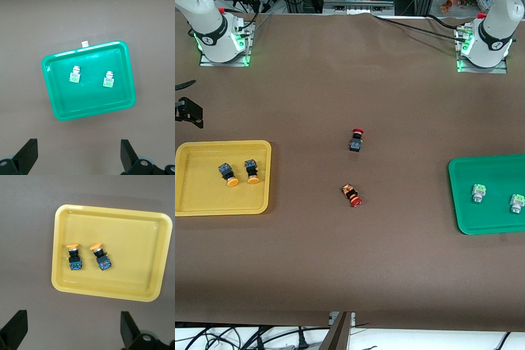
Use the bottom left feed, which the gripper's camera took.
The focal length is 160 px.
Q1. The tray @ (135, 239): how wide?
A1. Approximately 33 cm

